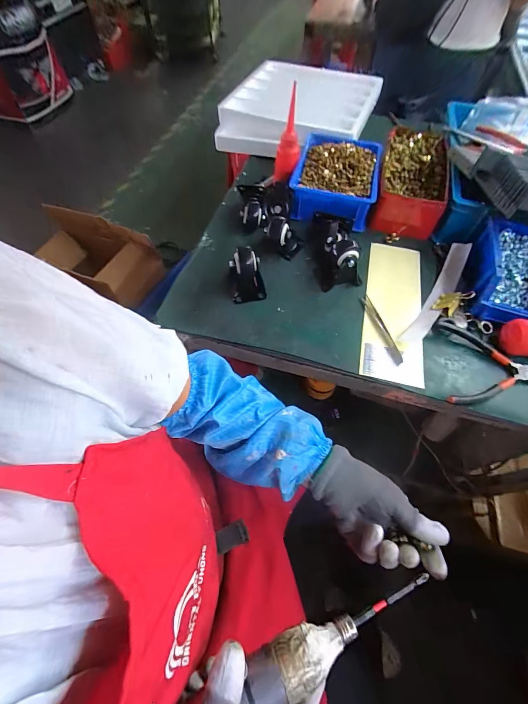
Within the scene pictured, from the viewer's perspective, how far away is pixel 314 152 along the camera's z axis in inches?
22.77

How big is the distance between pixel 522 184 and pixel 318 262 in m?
0.294

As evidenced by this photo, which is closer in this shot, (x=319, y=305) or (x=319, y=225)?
(x=319, y=305)

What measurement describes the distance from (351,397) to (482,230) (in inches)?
24.94

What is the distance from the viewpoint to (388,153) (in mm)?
593

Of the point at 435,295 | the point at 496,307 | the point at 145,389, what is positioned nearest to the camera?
the point at 145,389

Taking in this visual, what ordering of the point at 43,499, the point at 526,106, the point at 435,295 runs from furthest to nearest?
1. the point at 526,106
2. the point at 435,295
3. the point at 43,499

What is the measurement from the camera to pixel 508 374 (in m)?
0.417

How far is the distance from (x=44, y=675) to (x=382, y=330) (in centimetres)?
45.5

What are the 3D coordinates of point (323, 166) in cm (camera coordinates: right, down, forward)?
(11.1, -35.0, 57.3)

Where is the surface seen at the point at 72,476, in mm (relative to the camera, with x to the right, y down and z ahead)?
(-101, 66, 161)

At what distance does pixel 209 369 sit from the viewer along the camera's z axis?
0.347 m

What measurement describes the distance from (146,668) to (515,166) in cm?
67.3

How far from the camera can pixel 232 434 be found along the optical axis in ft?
1.156

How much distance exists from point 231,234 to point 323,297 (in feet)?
0.691

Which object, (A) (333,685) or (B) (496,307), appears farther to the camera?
(A) (333,685)

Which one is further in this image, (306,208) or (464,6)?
(464,6)

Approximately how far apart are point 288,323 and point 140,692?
38.7 centimetres

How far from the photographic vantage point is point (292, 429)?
1.121 feet

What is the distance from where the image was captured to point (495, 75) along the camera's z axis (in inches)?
50.01

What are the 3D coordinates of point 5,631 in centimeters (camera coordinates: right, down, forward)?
(-10.6, 11.4, 12.4)

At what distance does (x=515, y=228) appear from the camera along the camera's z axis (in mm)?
483

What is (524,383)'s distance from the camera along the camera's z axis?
411 mm
